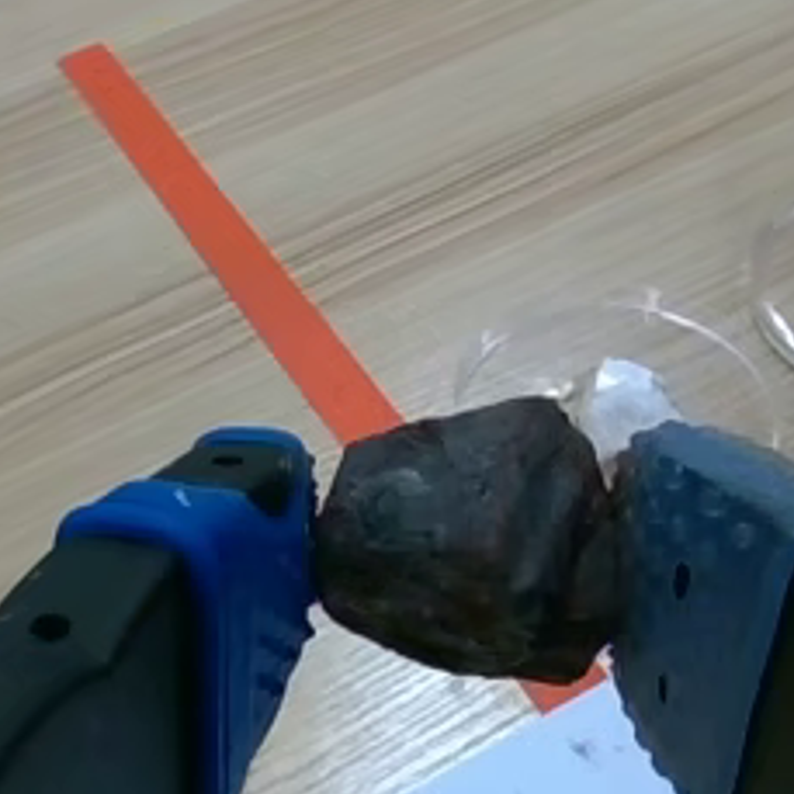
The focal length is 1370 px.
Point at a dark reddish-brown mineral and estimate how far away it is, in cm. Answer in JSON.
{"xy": [462, 528], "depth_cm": 12.2}
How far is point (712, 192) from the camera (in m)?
0.440
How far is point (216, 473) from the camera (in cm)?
12.4
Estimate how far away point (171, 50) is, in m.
0.507
